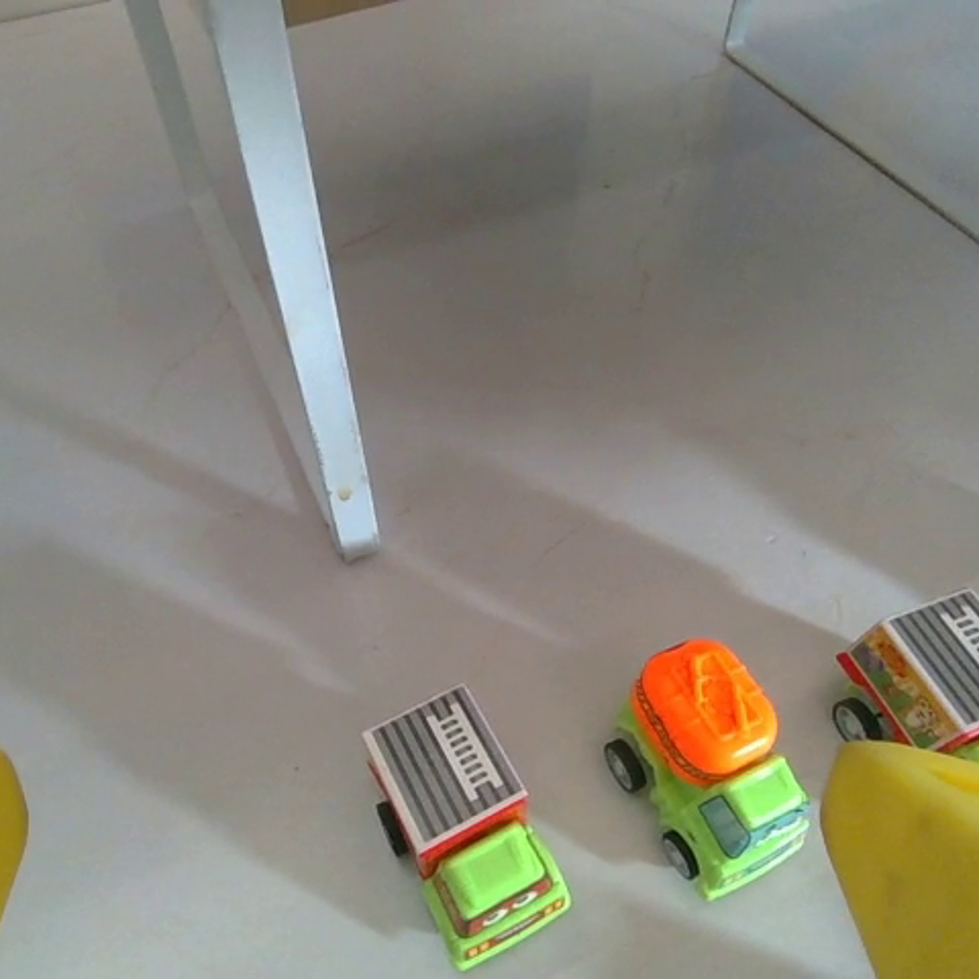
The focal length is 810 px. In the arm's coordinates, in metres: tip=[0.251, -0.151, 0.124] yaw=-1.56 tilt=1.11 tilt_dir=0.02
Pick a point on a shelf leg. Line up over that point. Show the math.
Shelf leg: pixel (294, 306)
Spot straight below the gripper: (430, 934)
Gap right in the picture ~ -0.026 m
Gap up in the picture ~ 0.102 m
Picture right, in the arm's axes = (cos(yaw), sin(yaw)) = (cos(-1.56), sin(-1.56)) = (0.011, -1.000)
Picture up, in the arm's axes = (-sin(yaw), cos(yaw)) = (1.000, 0.011)
Move = gap right * picture right + gap up * picture up = -0.026 * (0.011, -1.000) + 0.102 * (1.000, 0.011) = (0.102, 0.027) m
New position = tip + move = (0.251, -0.151) + (0.102, 0.027) = (0.353, -0.124) m
Length of the move = sqrt(0.102**2 + 0.027**2) = 0.106 m
Lined up before moving (within 0.02 m)? 0.106 >= 0.02, so no
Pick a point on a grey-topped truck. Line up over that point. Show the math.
Grey-topped truck: pixel (457, 816)
Spot straight below the gripper: (430, 934)
Gap right in the picture ~ 0.006 m
Gap up in the picture ~ 0.018 m
Picture right, in the arm's axes = (cos(yaw), sin(yaw)) = (cos(-1.56), sin(-1.56)) = (0.011, -1.000)
Picture up, in the arm's axes = (-sin(yaw), cos(yaw)) = (1.000, 0.011)
Move = gap right * picture right + gap up * picture up = 0.006 * (0.011, -1.000) + 0.018 * (1.000, 0.011) = (0.018, -0.006) m
New position = tip + move = (0.251, -0.151) + (0.018, -0.006) = (0.269, -0.157) m
Length of the move = sqrt(0.018**2 + (-0.006)**2) = 0.019 m
Lined up before moving (within 0.02 m)? 0.019 < 0.02, so yes
